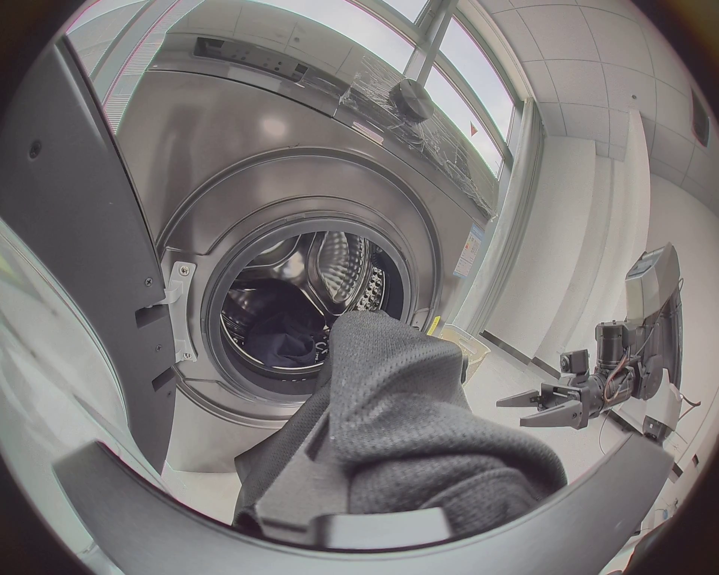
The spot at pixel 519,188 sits 1403 mm from the camera.
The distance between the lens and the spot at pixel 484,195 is 308 mm.
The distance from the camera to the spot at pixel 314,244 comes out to 496 mm.
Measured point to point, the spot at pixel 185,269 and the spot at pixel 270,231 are 100 mm apart.
